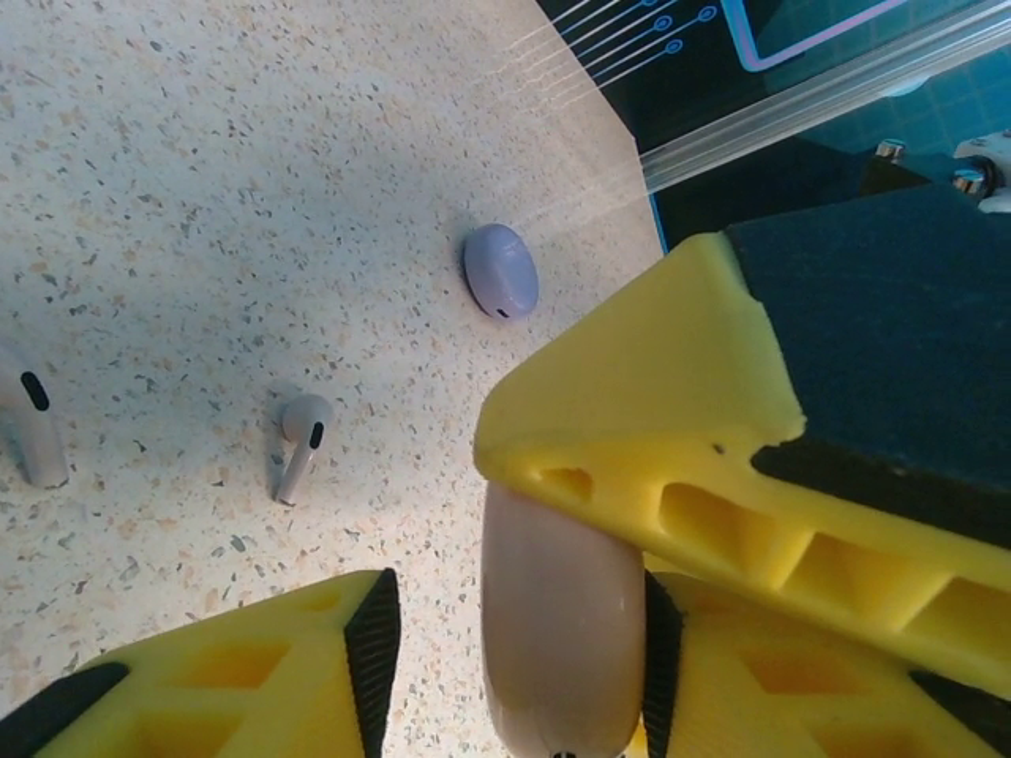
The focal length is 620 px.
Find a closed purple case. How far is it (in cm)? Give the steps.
Location: (501, 269)
Opposite edges: (484, 227), (515, 318)
Apparent size = √((515 - 484)² + (318 - 227)²) = 96 px
Actual size ≈ 4.7 cm
Depth = focal length × actual size / apparent size = 620 × 4.7 / 96 = 30.4 cm
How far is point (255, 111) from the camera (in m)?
0.204
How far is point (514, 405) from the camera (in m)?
0.075
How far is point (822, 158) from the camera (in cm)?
70.9
